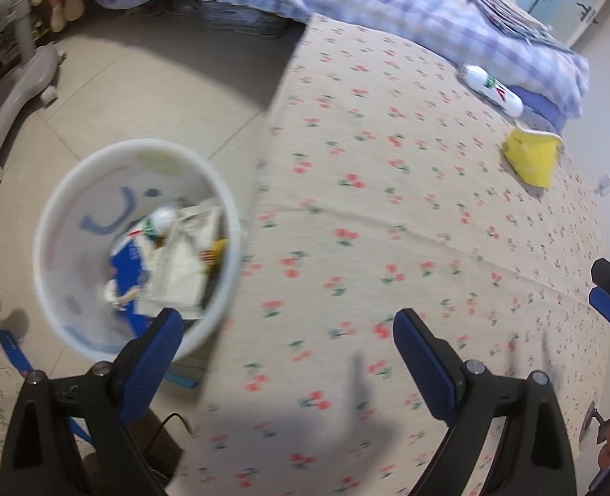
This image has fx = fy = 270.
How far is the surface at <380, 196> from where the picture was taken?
The surface at <380, 196> sits about 19.9 centimeters away.
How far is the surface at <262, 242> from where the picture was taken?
The surface at <262, 242> sits about 18.0 centimeters away.
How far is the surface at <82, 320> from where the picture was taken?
The surface at <82, 320> sits about 17.0 centimeters away.
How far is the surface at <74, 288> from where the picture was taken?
The surface at <74, 288> sits about 18.5 centimeters away.
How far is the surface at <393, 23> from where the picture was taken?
The surface at <393, 23> sits about 29.7 centimeters away.
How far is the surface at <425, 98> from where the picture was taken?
The surface at <425, 98> sits about 24.8 centimeters away.
